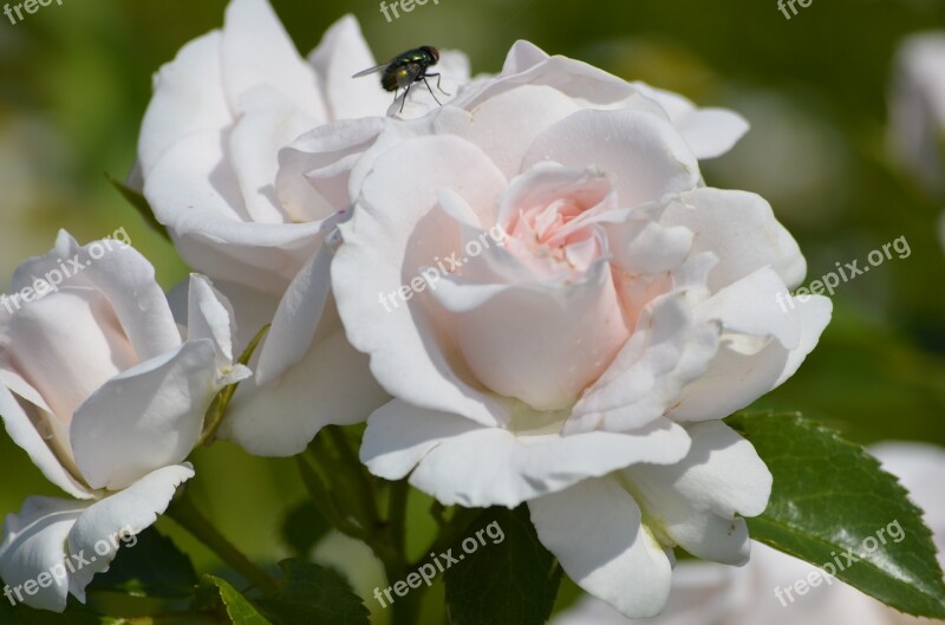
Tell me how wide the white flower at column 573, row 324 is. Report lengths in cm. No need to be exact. 5
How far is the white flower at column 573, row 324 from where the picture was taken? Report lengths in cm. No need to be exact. 19
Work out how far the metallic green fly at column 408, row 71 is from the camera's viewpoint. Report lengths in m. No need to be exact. 0.23
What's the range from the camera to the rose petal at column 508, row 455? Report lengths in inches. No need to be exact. 7
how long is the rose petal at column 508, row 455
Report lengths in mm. 31
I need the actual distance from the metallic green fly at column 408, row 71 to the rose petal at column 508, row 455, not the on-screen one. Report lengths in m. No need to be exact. 0.06
